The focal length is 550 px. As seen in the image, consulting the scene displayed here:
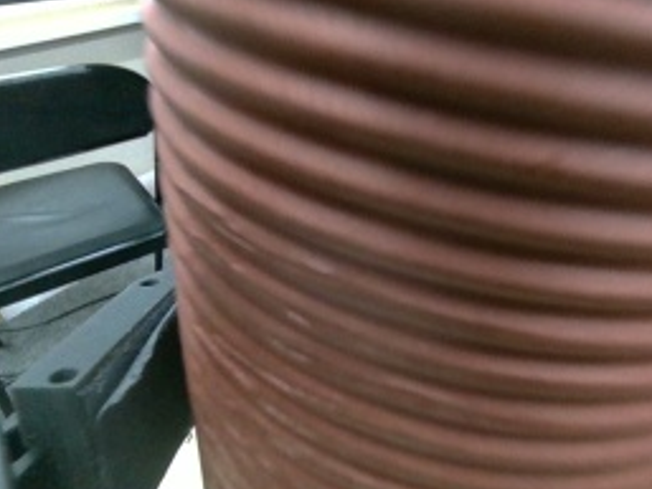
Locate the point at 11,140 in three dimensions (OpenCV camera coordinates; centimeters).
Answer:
(-50.2, -16.7, 94.9)

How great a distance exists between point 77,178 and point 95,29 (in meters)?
0.426

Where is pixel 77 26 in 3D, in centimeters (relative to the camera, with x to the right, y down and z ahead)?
(-61.2, -54.3, 145.2)

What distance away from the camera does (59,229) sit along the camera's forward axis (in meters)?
1.163

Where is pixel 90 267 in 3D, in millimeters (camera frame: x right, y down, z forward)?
(-444, 44, 1103)

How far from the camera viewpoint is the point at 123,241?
1.128m

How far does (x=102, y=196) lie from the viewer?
4.148 feet

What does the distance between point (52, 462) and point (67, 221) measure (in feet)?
4.005

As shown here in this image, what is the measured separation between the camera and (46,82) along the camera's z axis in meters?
0.906

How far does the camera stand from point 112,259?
3.681 ft

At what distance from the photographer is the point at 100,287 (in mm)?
1644

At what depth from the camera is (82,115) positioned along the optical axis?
977mm

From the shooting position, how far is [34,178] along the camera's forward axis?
1335 mm

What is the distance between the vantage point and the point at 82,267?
1095 millimetres
